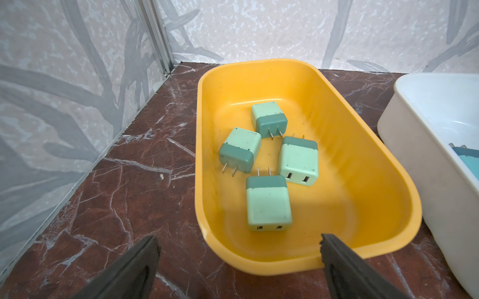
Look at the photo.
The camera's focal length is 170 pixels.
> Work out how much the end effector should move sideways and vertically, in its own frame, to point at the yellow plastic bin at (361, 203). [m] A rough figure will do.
0.12 right, 0.03 down
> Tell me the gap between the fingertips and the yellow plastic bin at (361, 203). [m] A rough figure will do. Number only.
0.14
